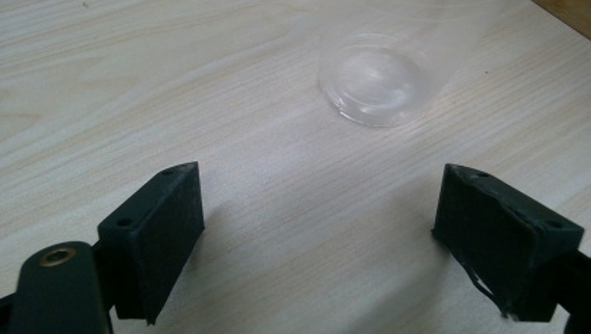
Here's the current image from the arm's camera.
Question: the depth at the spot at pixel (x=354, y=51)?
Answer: 0.142 m

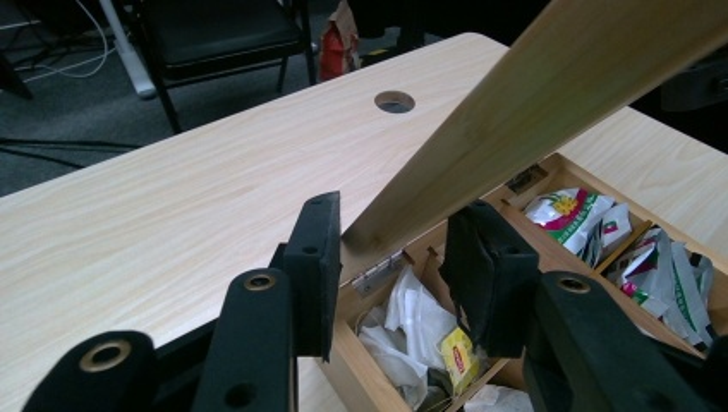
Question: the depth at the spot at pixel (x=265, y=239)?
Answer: 0.313 m

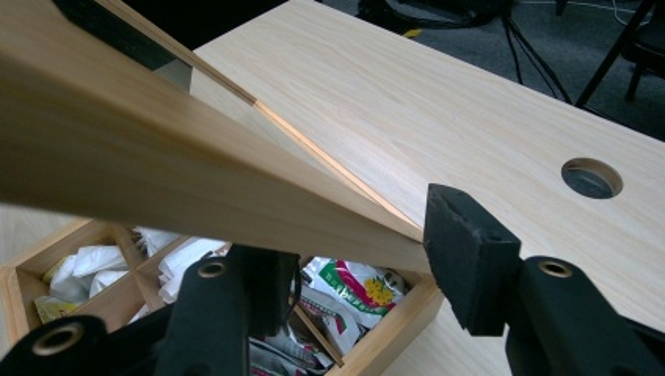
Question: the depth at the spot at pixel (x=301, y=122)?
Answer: 0.415 m

